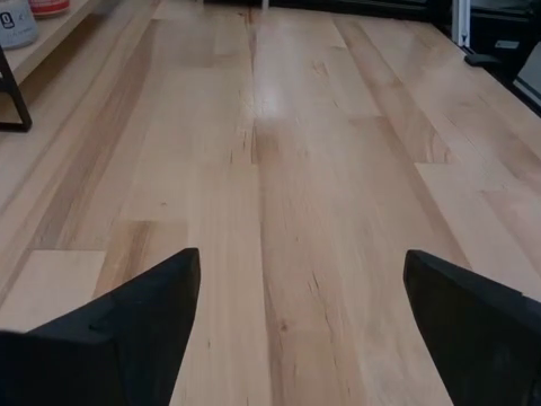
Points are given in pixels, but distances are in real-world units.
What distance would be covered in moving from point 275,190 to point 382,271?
0.097 m

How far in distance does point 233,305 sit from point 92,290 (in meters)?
0.077

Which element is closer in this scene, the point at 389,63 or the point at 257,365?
the point at 257,365

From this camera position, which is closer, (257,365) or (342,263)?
(257,365)

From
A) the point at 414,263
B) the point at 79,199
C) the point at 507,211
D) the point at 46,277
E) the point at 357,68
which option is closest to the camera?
the point at 414,263

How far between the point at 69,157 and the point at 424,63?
0.457m

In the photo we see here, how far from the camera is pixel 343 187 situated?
286 mm

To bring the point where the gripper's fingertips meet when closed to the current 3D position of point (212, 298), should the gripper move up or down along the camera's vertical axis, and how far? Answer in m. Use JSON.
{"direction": "down", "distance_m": 0.033}

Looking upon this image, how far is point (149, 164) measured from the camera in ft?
0.928

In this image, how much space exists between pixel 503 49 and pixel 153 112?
68.0 centimetres

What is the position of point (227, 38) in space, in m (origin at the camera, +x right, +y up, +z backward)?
(-0.058, 0.220, -0.491)

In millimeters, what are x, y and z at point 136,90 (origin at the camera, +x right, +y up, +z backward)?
(-132, 111, -363)

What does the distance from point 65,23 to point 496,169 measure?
433mm

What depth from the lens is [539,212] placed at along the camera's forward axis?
0.288 meters

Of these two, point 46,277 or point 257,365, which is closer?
point 257,365

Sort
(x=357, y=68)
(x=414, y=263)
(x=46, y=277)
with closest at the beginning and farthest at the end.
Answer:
(x=414, y=263)
(x=46, y=277)
(x=357, y=68)

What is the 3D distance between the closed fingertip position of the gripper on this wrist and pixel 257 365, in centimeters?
9.3

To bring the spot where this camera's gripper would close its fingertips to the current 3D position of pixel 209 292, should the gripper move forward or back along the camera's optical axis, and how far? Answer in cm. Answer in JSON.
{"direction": "forward", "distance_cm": 9.6}

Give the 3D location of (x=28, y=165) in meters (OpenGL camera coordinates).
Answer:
(-0.176, 0.027, -0.267)

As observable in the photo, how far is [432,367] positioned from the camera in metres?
0.185

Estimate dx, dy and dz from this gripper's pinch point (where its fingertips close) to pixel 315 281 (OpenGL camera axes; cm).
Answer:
(1.4, -2.7, -10.9)

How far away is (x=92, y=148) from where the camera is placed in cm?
29.0

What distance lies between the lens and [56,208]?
0.240m

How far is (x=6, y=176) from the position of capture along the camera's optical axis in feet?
0.843

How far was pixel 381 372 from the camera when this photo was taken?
0.181 m

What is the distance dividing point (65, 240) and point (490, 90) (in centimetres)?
49.9

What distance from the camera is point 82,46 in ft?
1.400
